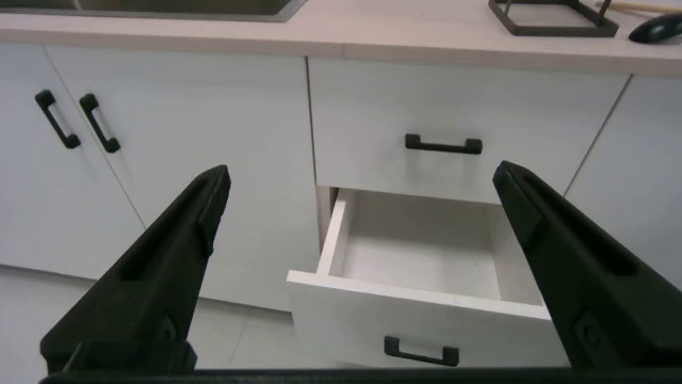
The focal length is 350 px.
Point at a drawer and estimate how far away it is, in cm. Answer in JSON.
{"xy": [534, 112], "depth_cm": 43.5}
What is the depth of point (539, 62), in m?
0.379
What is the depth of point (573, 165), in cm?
47.6
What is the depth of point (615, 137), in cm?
44.0
